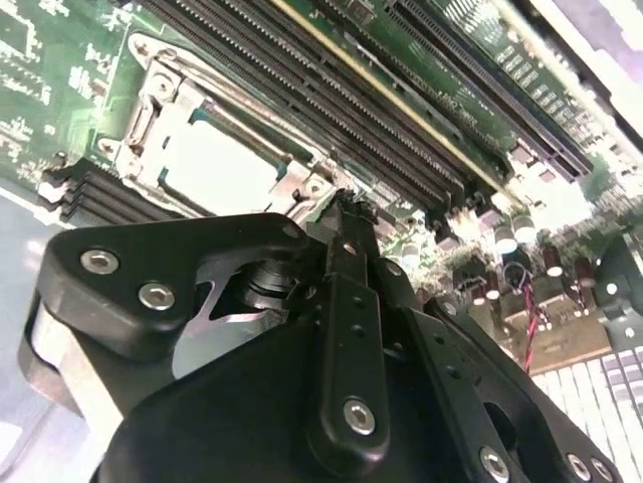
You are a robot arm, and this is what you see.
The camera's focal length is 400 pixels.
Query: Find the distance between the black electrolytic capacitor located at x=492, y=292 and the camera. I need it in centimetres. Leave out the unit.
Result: 18.4
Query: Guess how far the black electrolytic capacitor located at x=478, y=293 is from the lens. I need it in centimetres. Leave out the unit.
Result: 19.0
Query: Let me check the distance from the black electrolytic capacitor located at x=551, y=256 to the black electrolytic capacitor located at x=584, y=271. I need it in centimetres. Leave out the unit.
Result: 1.7
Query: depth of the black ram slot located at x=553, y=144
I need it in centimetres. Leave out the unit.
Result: 13.0
